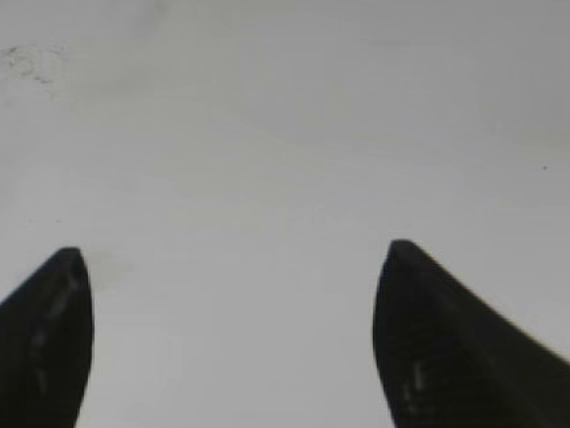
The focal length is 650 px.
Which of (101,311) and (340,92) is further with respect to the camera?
(340,92)

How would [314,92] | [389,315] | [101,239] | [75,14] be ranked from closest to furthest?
[389,315], [101,239], [314,92], [75,14]

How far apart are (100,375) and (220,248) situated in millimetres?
94

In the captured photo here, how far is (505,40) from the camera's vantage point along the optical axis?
1.578ft

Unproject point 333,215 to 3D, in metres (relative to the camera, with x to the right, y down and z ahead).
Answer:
(0.029, 0.001, 0.396)

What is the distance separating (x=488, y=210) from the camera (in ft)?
1.317

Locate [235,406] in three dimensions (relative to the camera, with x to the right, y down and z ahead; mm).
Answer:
(-25, 95, 334)

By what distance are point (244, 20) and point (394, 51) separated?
115 millimetres

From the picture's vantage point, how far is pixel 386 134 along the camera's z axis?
43.0 cm

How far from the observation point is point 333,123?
1.423 ft

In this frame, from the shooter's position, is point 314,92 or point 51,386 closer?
point 51,386

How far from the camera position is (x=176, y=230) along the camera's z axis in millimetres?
385

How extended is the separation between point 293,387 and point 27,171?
0.694 feet

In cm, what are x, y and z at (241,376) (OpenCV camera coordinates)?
(-2.2, 8.3, 34.2)

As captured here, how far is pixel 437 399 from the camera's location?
9.9 centimetres

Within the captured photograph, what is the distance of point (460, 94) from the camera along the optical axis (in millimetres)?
451

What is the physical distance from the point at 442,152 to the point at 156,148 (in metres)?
0.184

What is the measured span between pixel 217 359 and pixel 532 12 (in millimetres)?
351

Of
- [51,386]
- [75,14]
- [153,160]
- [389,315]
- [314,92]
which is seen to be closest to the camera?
[51,386]

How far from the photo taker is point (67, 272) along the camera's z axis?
4.01 inches

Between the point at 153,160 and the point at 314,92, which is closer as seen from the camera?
the point at 153,160

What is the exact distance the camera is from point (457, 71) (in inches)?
18.22
